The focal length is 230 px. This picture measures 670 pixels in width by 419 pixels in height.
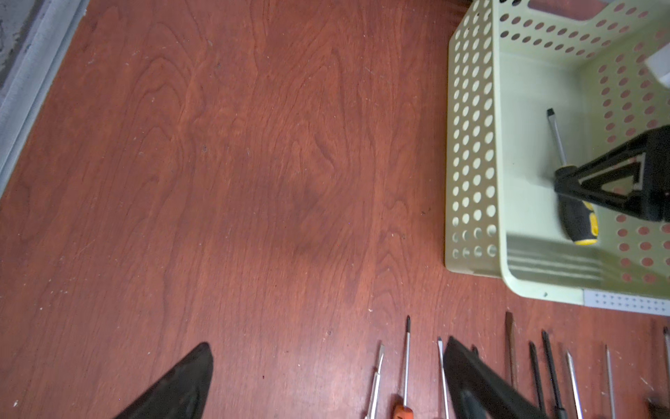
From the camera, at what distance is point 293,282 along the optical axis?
228 millimetres

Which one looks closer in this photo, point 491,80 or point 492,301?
point 491,80

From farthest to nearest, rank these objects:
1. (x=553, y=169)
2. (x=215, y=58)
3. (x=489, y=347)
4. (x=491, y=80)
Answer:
(x=553, y=169) > (x=215, y=58) > (x=489, y=347) > (x=491, y=80)

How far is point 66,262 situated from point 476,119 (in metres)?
0.391

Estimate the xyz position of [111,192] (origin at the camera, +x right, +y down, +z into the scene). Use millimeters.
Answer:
(-210, -18, 224)

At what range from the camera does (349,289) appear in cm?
23.3

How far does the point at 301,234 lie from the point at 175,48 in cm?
23.9

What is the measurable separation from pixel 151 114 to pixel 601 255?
20.28 inches

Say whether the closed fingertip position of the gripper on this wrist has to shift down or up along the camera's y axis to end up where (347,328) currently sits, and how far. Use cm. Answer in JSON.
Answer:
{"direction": "down", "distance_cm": 5.4}

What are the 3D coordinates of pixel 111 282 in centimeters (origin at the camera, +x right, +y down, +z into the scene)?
(-19.8, 5.9, 21.0)

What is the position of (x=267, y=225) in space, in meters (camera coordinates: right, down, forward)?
(-0.064, 0.012, 0.235)

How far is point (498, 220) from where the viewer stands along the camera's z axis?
6.81 inches

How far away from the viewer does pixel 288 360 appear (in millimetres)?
215

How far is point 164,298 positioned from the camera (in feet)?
0.698

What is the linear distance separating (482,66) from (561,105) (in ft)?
0.574

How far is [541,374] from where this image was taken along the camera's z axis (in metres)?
0.241

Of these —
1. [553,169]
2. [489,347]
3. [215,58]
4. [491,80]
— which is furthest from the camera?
[553,169]

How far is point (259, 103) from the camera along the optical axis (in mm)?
258

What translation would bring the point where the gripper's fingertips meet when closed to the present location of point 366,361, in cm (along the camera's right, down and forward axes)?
(3.3, 8.2, 12.8)

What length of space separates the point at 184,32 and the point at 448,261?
0.369 meters

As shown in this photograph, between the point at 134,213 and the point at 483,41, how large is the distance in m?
0.368

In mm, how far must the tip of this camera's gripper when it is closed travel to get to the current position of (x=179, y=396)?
52

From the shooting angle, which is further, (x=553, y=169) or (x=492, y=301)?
(x=553, y=169)

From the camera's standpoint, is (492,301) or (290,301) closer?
(290,301)

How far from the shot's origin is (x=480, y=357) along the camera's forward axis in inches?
9.31

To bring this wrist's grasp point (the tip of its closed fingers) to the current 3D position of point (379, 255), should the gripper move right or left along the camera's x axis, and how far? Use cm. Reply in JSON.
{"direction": "right", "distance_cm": 5.0}

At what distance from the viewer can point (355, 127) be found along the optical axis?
26.7 cm
